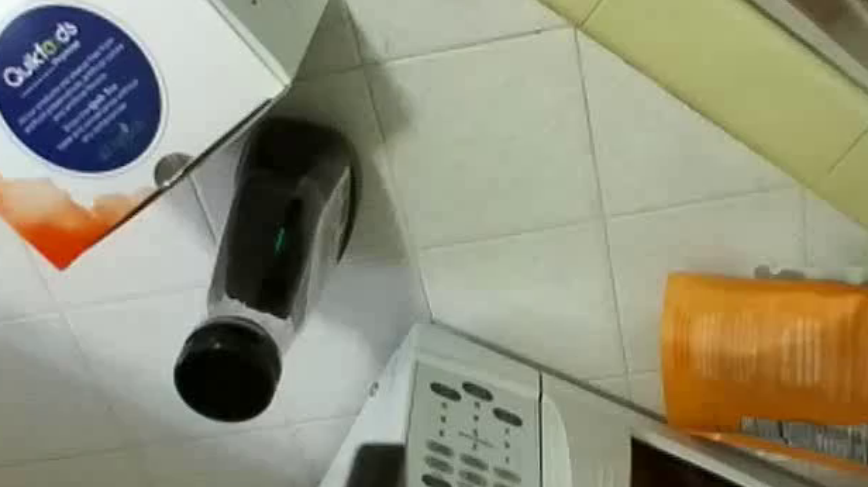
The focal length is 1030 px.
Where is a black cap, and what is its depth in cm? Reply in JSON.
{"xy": [228, 363], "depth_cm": 40.3}
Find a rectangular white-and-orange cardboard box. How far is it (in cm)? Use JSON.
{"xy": [121, 47], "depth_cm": 38.8}
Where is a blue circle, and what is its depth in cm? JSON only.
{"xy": [72, 78], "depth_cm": 39.3}
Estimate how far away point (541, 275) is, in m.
0.593
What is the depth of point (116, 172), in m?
0.414
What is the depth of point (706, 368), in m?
0.566
